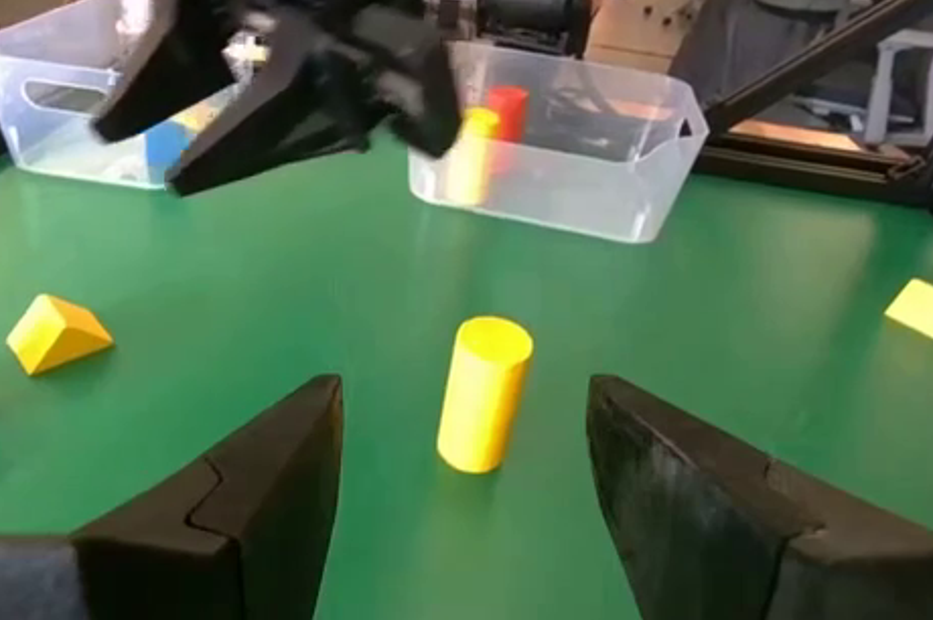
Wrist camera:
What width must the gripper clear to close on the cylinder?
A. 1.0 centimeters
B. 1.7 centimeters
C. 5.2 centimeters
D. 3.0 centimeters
D.

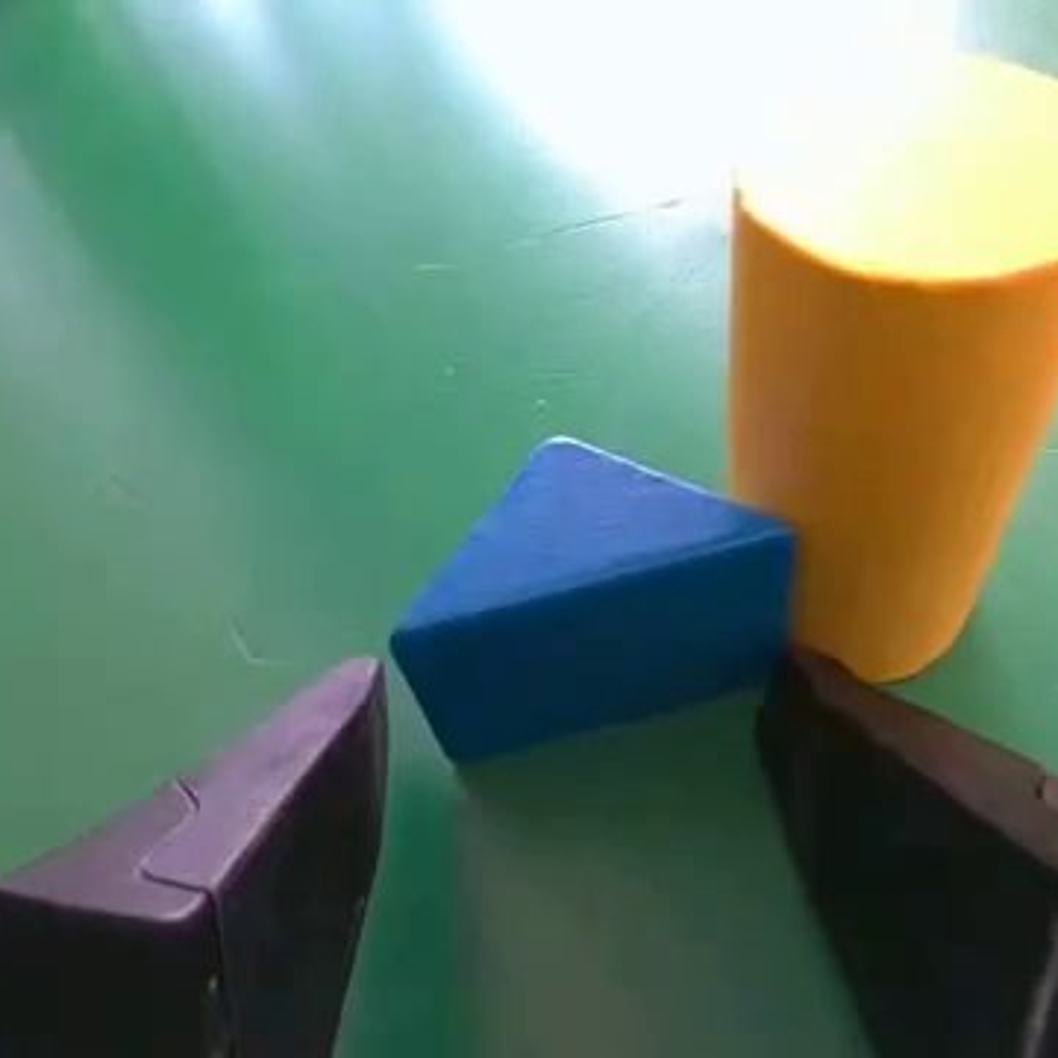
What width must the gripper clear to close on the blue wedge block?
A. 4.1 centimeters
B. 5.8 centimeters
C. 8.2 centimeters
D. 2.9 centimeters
A.

